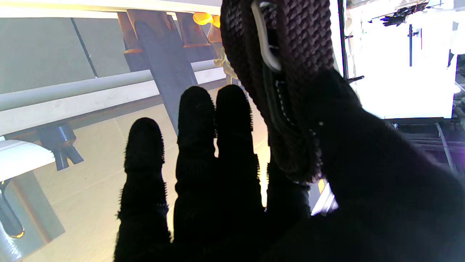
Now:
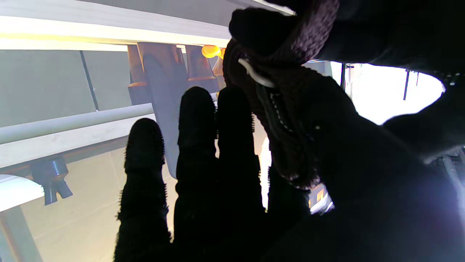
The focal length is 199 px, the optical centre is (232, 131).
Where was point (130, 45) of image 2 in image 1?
[120, 12]
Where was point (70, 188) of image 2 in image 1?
[80, 154]
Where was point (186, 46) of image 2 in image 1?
[176, 13]
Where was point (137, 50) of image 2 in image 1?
[128, 17]
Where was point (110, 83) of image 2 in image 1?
[105, 50]
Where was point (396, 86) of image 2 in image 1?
[401, 50]
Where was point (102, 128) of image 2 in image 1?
[103, 94]
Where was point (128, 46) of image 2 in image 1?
[118, 13]
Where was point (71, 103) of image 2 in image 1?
[69, 70]
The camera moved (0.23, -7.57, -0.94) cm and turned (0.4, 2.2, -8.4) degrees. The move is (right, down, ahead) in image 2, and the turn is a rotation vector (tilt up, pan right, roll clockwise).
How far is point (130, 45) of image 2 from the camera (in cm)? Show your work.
Match in image 1: (120, 12)
Lens distortion: small
With the camera's turn undone = (120, 12) rotated by (-0.4, -2.2, 8.4) degrees = (129, -4)
Shift in y = -4 - 45 = -49 px
Pixels from centre = -4 - 131 = -135 px
Depth = (focal length * move down - pixels from centre * move ahead) / shift = (199 * (-7.57) - (-135) * (-0.94)) / (-49) = (-1506.43 - 126.9) / (-49) = -1633.33 / (-49) = 33.3 cm
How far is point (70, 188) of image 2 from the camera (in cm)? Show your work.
Match in image 1: (80, 154)
Lens distortion: small
With the camera's turn undone = (80, 154) rotated by (-0.4, -2.2, 8.4) degrees = (66, 132)
Shift in y = 132 - 188 = -56 px
Pixels from centre = 132 - 131 = 1 px
Depth = (focal length * move down - pixels from centre * move ahead) / shift = (199 * (-7.57) - 1 * (-0.94)) / (-56) = (-1506.43 - (-0.94)) / (-56) = -1505.49 / (-56) = 26.9 cm
